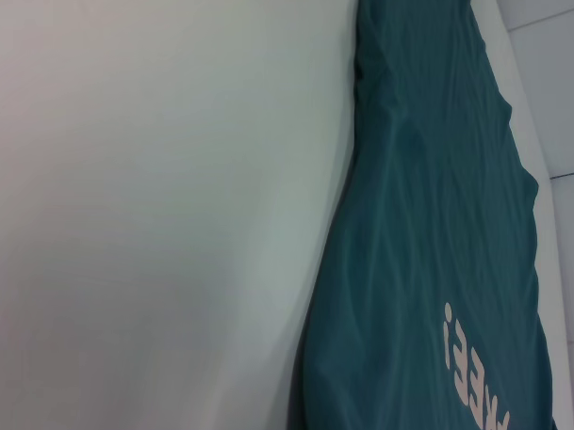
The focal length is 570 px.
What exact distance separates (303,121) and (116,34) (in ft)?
0.368

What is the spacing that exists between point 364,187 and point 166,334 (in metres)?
0.153

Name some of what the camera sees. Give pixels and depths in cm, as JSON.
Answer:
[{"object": "shirt", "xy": [426, 252], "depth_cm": 37.4}]

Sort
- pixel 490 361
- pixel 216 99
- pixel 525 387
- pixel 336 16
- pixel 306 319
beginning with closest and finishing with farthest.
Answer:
pixel 216 99
pixel 306 319
pixel 336 16
pixel 490 361
pixel 525 387

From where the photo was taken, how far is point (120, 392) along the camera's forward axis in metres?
0.152

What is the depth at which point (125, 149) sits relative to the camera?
0.167m

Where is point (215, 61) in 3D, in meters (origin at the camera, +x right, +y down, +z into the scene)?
(-0.026, -0.057, 0.212)

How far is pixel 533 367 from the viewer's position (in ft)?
2.056

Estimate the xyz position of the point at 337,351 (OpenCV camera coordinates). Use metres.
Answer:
(0.022, 0.058, 0.246)

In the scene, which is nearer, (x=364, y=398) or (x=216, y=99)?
(x=216, y=99)

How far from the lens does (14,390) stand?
128 millimetres

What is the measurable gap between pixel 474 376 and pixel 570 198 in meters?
0.909

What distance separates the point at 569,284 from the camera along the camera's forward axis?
109.0 cm

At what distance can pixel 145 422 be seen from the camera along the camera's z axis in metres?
0.158

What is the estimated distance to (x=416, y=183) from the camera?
0.383 metres

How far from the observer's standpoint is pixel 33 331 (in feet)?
0.437

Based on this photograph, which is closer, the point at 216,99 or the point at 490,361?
the point at 216,99

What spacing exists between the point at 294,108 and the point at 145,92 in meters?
0.095
